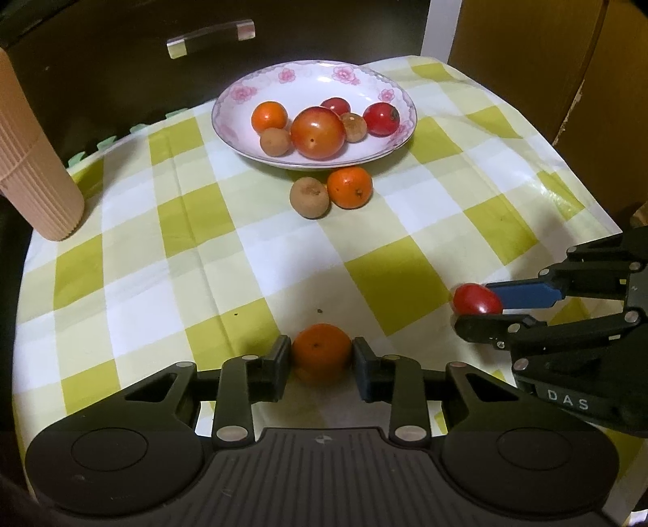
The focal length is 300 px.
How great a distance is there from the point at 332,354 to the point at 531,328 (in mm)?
99

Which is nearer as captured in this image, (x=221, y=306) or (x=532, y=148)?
(x=221, y=306)

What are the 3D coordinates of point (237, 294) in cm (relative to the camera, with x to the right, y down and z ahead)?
(-5.6, 1.3, 19.1)

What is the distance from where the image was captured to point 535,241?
0.219 metres

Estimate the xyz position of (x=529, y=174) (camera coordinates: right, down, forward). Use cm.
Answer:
(21.0, -10.2, 24.3)

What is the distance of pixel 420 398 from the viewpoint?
76 mm

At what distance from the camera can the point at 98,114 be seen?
237 mm

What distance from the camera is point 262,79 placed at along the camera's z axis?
27.3cm

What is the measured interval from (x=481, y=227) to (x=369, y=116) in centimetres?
13.6

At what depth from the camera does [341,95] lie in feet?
0.944

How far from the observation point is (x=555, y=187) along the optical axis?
0.237 meters

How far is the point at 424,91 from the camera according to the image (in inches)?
11.95

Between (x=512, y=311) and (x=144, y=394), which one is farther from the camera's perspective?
(x=512, y=311)

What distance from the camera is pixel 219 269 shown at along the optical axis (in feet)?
0.654

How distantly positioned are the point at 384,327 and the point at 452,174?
0.531 feet

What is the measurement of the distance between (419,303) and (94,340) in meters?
0.230

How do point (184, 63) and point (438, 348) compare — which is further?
point (184, 63)

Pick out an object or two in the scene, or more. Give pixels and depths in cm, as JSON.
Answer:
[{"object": "orange mandarin", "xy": [321, 352], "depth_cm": 14.1}]
